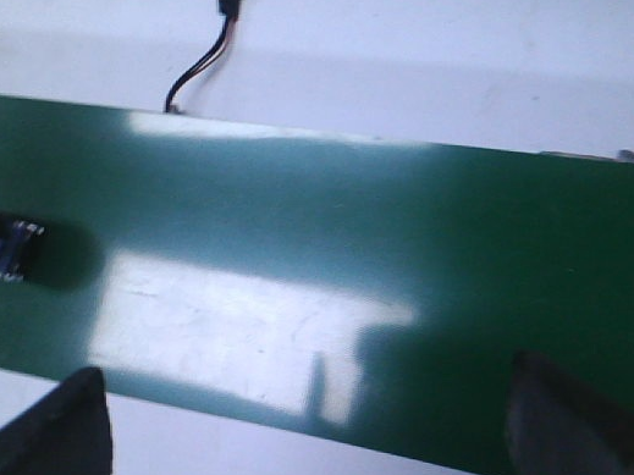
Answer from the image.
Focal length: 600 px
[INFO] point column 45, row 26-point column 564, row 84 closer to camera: point column 564, row 84
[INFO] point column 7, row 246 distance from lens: 28.8 centimetres
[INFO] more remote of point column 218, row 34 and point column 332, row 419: point column 218, row 34
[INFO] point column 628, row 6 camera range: 35.5 centimetres
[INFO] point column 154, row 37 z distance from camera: 39.5 centimetres
